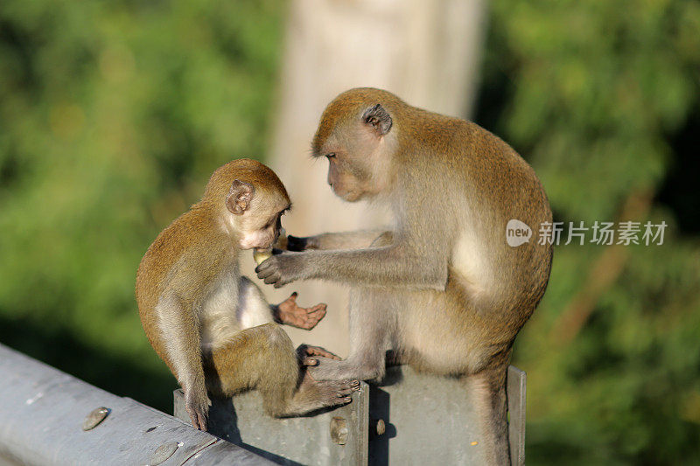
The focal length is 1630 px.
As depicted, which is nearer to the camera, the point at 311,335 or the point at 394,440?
the point at 394,440

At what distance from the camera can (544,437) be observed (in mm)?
11922

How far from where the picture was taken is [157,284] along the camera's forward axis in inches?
197

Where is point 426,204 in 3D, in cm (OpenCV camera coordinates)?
(29, -11, 623)

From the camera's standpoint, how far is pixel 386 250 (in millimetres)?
6289

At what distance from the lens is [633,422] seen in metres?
12.6

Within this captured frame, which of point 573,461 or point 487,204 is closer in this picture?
point 487,204

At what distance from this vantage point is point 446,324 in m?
6.27

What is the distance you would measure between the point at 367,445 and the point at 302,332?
27.8 feet

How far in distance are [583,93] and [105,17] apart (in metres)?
5.96

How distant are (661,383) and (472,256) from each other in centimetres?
762

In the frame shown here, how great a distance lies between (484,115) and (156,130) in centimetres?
344

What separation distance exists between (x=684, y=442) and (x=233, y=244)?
25.6 feet

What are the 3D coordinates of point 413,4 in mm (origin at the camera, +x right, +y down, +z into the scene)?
(445, -1603, 11453)

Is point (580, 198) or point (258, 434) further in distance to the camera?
point (580, 198)

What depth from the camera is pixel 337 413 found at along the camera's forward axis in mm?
4223

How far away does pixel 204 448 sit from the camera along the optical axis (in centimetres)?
311

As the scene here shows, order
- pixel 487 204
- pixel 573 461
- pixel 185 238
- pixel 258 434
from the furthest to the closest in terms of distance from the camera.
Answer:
pixel 573 461 → pixel 487 204 → pixel 185 238 → pixel 258 434

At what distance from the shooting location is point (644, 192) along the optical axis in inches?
595

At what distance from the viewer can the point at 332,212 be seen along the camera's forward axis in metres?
12.3

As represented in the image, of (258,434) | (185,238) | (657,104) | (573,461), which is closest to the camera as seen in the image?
(258,434)

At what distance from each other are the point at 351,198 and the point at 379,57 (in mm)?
5073

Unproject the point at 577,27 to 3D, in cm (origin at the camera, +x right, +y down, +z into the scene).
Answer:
(196, -177, 1406)
